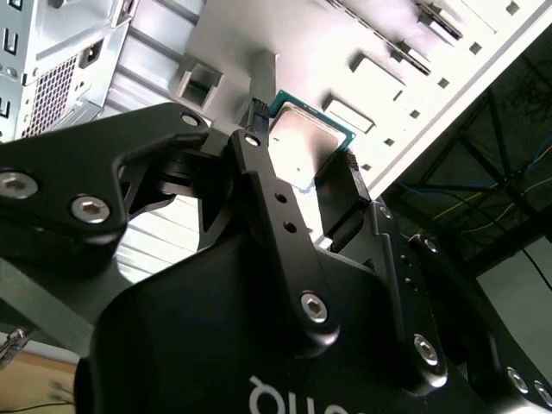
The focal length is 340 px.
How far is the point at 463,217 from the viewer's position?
60.46 inches

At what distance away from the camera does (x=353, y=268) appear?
0.310 feet

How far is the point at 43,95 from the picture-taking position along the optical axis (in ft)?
0.774

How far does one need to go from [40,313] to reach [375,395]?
0.066m

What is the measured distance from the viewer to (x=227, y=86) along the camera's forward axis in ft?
1.119

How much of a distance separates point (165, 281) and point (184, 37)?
0.312m

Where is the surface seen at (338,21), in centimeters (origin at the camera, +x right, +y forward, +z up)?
(5.8, 30.4, 16.6)

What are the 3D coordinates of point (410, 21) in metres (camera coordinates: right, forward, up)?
(0.123, 0.306, 0.166)

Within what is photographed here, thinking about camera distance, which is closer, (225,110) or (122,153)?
(122,153)

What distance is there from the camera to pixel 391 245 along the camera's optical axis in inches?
4.03

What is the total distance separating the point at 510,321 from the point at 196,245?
1.281 meters

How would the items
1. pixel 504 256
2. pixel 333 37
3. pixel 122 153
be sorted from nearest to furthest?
pixel 122 153 → pixel 333 37 → pixel 504 256

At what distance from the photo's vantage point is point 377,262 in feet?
0.330

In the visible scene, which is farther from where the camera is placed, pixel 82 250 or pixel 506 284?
pixel 506 284

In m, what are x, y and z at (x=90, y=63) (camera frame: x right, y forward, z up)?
(-0.158, 0.292, 0.123)

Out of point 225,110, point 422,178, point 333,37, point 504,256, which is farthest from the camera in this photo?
point 422,178

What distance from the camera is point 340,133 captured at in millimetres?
148

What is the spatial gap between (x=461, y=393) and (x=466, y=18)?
34.3cm

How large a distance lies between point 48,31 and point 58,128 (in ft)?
0.437

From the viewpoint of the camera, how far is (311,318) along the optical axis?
0.214 feet

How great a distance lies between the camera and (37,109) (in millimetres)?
236

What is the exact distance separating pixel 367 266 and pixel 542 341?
4.718 feet

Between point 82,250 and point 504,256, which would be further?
point 504,256
